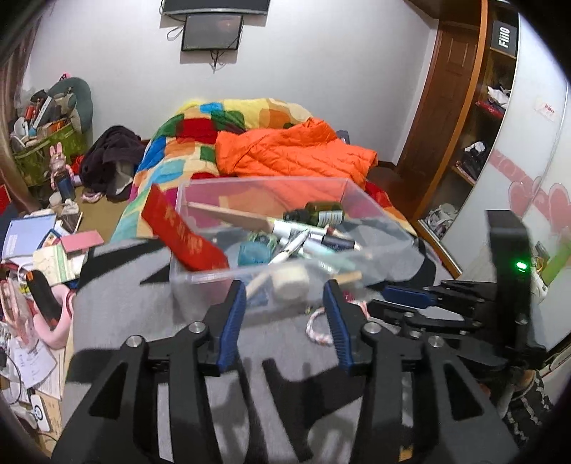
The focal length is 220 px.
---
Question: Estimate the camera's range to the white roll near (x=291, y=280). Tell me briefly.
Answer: About 0.193m.

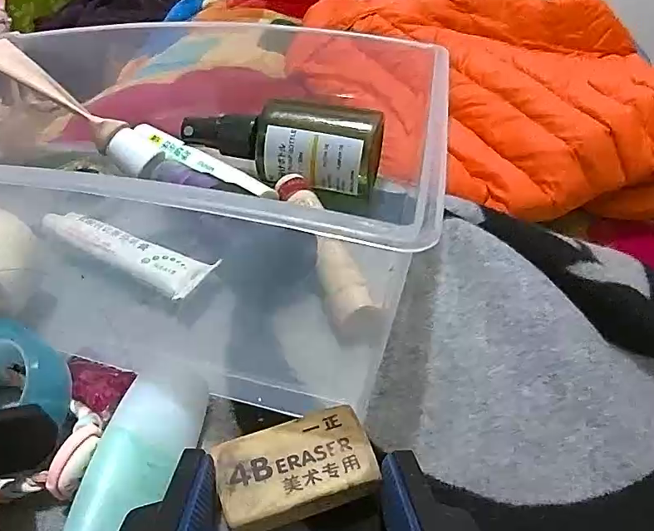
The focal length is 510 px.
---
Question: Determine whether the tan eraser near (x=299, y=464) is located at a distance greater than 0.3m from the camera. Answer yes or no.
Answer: no

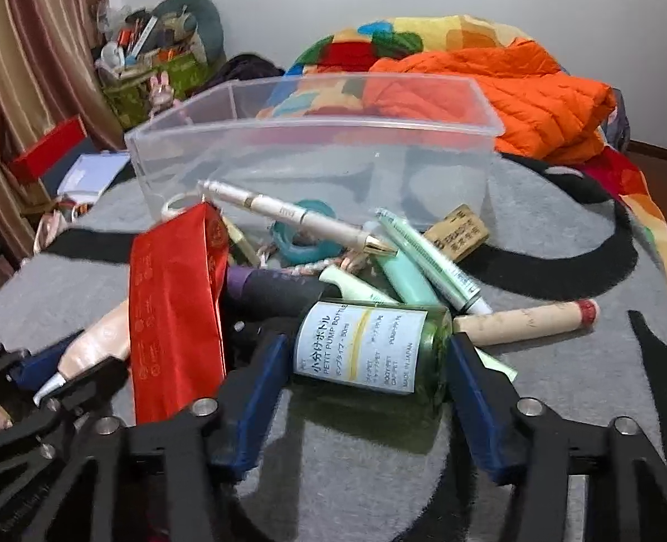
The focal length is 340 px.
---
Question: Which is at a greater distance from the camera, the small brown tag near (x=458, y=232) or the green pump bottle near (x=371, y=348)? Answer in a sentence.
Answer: The farther one is the small brown tag.

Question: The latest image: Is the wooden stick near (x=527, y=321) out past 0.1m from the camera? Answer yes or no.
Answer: yes

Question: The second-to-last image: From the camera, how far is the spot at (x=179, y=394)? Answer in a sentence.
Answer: I'd estimate 0.135m.

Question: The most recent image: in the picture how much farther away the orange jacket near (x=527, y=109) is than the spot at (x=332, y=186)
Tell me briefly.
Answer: About 0.210m.

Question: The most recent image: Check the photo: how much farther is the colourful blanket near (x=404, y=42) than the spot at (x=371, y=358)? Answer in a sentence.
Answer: That's about 0.652m.

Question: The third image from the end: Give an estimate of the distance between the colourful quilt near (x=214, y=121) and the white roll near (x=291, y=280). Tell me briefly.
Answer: Roughly 0.770m in a straight line.

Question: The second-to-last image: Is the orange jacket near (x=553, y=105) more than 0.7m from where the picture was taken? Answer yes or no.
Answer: no

